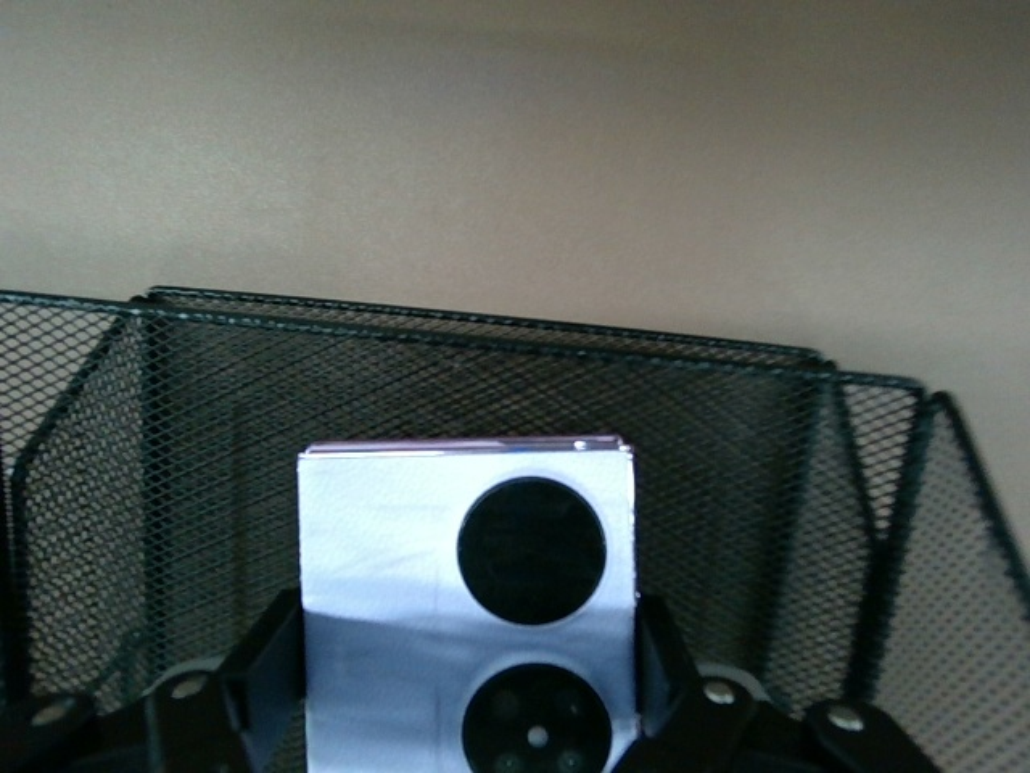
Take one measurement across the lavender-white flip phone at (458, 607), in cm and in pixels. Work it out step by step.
Physical size ≈ 7.2 cm
Edges: (304, 611), (634, 603)
Size in the image = sqrt((634 - 304)^2 + (611 - 603)^2) = 330 px
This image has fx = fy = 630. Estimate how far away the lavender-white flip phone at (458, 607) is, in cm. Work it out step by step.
Distance from the camera = focal length * physical size / size in the image = 630 * 7.2 / 330 = 13.7 cm
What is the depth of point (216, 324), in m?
0.219
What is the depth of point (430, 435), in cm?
22.6
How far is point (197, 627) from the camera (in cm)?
24.3
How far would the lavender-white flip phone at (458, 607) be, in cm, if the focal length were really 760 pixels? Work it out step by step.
Distance from the camera = focal length * physical size / size in the image = 760 * 7.2 / 330 = 16.6 cm
